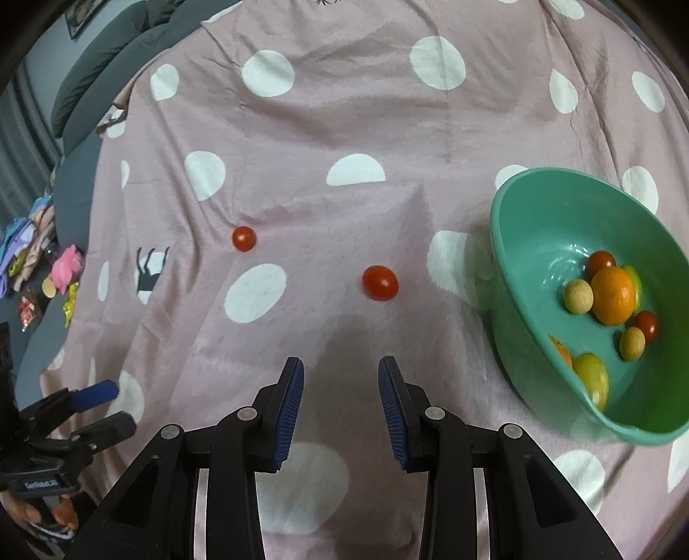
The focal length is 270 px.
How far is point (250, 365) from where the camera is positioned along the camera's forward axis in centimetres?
19.7

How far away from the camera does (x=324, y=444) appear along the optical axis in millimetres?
144

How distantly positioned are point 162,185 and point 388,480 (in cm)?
40.5

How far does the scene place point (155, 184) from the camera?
0.916 feet

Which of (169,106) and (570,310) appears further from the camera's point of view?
(169,106)

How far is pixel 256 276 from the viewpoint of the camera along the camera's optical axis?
0.855 ft

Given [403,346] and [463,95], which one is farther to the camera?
[463,95]

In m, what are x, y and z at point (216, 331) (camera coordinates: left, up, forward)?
(0.119, -0.034, 0.228)

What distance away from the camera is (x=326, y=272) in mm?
239

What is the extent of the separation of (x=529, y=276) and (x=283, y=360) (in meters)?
0.204

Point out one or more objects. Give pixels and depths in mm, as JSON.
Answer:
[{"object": "green bowl", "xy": [517, 241], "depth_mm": 166}, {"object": "pink cloth", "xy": [345, 129], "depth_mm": 272}]

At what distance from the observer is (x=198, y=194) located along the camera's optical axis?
284mm

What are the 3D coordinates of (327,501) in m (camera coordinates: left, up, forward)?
(0.008, -0.105, 0.105)

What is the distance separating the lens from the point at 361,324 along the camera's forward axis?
195 millimetres

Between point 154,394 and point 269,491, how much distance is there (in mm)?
158

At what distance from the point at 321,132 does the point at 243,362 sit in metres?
0.267

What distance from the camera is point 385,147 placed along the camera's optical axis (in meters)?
0.282

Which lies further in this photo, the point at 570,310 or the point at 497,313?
the point at 570,310
